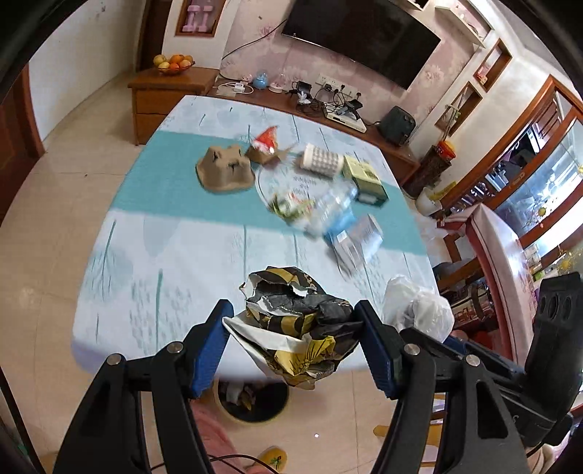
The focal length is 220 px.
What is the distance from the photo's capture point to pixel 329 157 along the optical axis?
0.439 meters

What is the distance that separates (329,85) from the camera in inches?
54.00

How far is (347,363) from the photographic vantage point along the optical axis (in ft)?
0.923

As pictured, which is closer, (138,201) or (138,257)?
(138,257)

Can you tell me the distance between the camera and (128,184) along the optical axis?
294mm

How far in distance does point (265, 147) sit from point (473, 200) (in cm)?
241.4

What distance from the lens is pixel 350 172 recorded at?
475 millimetres

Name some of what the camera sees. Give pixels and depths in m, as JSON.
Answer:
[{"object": "crumpled black-and-gold paper wrapper", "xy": [295, 328], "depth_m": 0.100}, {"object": "floor bin", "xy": [254, 405], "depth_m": 0.675}, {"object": "worktop", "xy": [164, 263], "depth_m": 0.262}]

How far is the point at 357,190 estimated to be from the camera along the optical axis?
44.5 centimetres

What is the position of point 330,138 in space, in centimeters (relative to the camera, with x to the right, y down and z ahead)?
(11.4, -31.2, 59.0)

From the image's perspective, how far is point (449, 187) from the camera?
175.4 centimetres

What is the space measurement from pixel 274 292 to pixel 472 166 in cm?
231.7

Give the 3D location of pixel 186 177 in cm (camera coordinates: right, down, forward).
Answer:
(-17.9, -11.9, 34.3)

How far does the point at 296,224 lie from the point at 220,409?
0.552 metres

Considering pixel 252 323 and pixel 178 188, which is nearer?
pixel 252 323

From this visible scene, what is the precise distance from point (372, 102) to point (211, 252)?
6.224ft

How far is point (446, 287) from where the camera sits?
105.0 centimetres

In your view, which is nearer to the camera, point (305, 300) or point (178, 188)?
point (305, 300)
